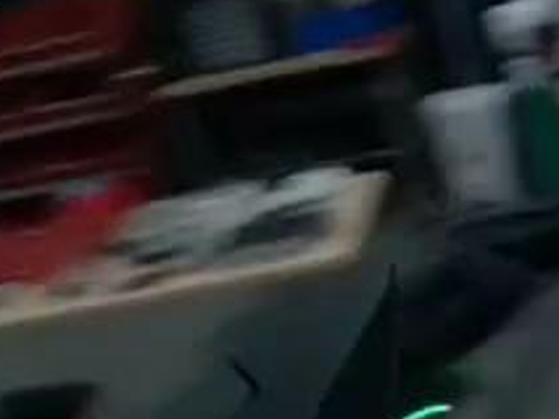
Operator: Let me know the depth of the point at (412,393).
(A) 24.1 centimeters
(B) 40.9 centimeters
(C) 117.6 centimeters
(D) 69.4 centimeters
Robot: (B)
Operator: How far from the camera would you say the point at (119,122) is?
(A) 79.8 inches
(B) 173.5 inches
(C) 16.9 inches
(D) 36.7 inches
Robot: (B)
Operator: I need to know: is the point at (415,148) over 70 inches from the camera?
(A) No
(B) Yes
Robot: (B)
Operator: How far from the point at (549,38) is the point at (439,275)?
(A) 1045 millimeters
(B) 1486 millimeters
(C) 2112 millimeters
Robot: (C)
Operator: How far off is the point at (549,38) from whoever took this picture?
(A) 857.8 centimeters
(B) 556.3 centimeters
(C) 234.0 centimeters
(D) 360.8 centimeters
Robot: (C)
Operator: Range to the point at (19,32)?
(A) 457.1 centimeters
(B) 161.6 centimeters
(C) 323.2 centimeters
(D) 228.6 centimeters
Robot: (A)
